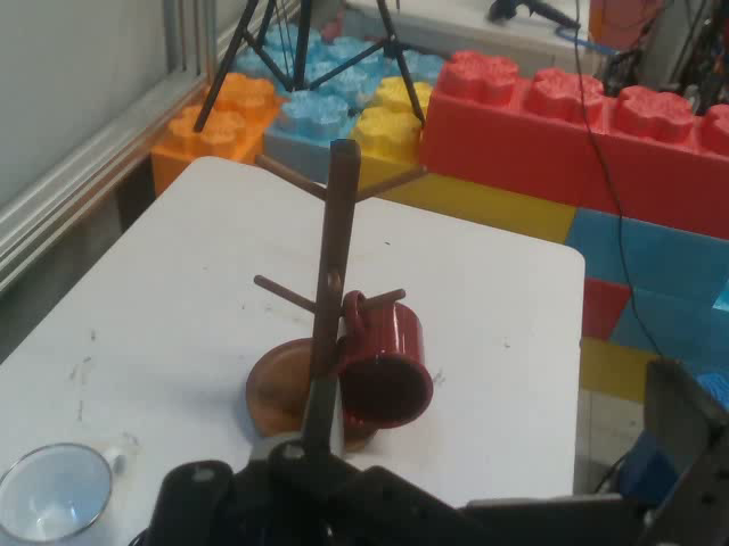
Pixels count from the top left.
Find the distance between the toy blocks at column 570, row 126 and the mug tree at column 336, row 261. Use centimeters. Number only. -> 70.1
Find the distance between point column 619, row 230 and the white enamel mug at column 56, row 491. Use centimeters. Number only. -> 99.5
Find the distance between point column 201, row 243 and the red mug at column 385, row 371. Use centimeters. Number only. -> 34.2
